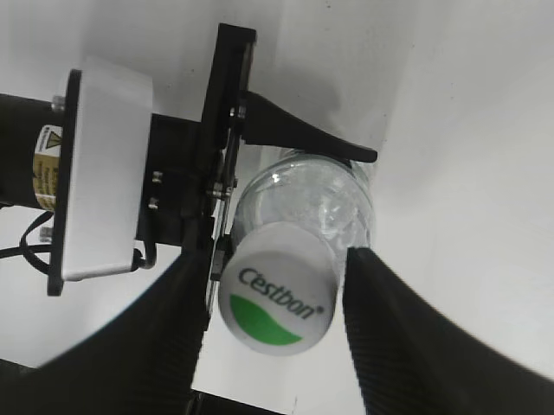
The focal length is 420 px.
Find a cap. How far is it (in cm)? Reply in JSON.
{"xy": [280, 280], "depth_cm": 10.8}
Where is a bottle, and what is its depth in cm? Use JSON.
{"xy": [293, 303], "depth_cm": 10.9}
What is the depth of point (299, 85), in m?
0.270
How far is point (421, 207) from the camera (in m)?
0.276
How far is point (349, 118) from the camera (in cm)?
27.0
